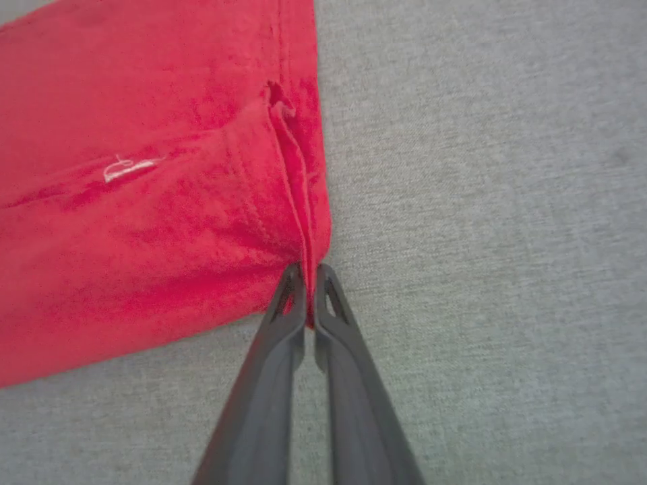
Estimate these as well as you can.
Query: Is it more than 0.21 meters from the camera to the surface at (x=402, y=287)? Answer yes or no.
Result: No
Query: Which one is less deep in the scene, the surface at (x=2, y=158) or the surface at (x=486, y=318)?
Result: The surface at (x=486, y=318)
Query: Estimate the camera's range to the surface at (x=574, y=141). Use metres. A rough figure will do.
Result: 0.13 meters
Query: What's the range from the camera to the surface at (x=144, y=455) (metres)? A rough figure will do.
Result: 0.12 meters
